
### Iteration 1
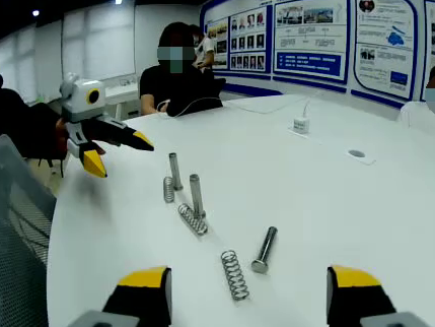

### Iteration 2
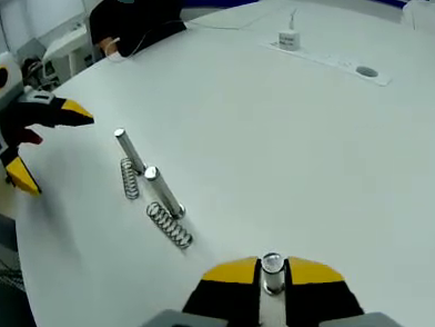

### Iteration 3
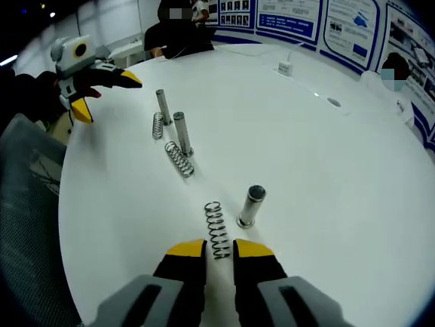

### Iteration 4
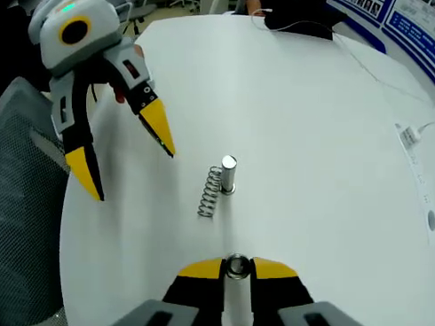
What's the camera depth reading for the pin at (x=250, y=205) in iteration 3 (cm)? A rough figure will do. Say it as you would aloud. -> Ten centimetres
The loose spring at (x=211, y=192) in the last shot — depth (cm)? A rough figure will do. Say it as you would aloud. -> Nineteen centimetres
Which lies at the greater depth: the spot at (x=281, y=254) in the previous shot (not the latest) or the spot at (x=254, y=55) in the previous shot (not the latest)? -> The spot at (x=254, y=55) in the previous shot (not the latest)
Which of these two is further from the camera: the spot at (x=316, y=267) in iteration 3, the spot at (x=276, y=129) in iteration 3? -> The spot at (x=276, y=129) in iteration 3
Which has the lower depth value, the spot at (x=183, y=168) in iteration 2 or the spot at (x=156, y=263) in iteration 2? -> The spot at (x=156, y=263) in iteration 2
